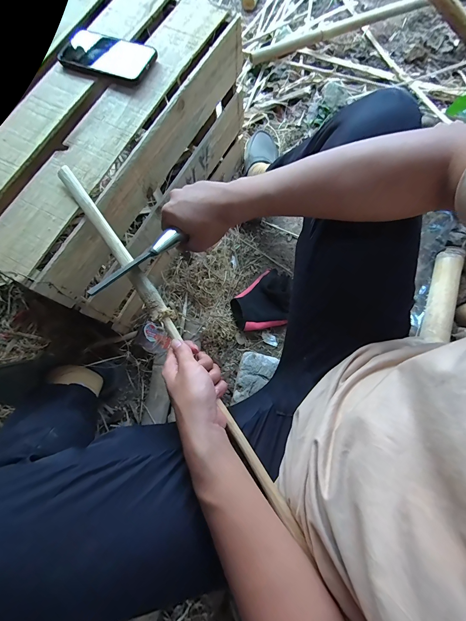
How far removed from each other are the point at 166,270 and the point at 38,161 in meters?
0.330

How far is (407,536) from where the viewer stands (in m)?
0.205

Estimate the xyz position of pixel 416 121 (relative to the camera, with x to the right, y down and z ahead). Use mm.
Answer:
(227, -233, 349)

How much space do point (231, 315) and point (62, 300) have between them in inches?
14.40

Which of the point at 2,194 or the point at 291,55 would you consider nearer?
the point at 2,194

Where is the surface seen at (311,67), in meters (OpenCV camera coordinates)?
(0.257, -0.796, 0.924)

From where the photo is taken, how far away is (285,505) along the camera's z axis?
32.2 centimetres

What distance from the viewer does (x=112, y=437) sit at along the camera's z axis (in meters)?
0.334

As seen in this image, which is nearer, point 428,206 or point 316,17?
point 428,206

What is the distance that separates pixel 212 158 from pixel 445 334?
0.621 metres

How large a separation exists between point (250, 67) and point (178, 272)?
75.4 centimetres

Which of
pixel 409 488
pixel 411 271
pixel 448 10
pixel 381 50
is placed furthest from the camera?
pixel 381 50

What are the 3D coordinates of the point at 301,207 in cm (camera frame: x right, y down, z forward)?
(8.0, -12.2, 33.3)

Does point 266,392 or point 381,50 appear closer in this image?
point 266,392

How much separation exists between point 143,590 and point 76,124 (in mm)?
615

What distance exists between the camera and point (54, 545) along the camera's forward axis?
0.227 m

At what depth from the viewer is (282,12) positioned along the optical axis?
39.49 inches

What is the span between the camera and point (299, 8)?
1010 mm

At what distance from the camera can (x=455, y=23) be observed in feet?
2.726

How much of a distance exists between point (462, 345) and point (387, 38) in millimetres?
1201

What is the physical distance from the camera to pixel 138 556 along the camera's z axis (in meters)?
0.269

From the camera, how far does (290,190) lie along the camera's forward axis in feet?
1.058

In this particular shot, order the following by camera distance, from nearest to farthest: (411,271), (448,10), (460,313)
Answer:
(411,271), (460,313), (448,10)
